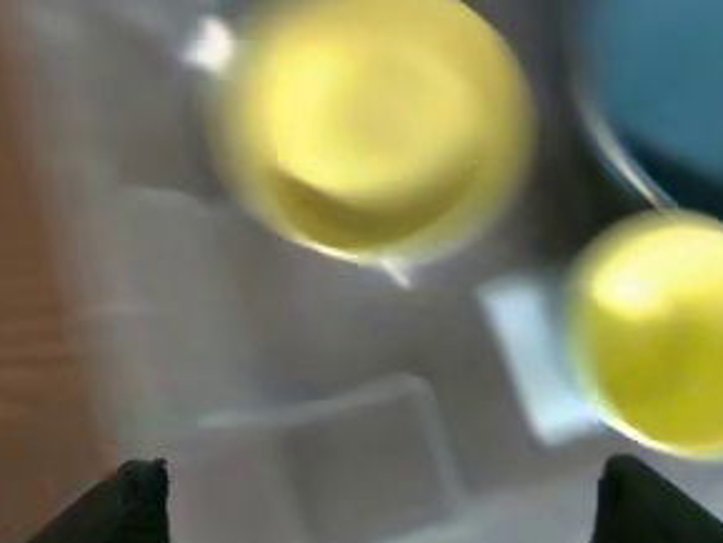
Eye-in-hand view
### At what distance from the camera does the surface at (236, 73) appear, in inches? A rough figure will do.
It's roughly 14 in from the lens.

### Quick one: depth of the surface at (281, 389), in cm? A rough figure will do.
Its depth is about 39 cm.

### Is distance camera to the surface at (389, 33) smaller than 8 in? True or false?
false

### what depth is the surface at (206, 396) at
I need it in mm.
Around 390 mm.

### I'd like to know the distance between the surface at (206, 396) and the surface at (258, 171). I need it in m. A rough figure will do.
Roughly 0.12 m in a straight line.

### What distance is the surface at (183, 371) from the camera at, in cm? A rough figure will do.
I'd say 39 cm.

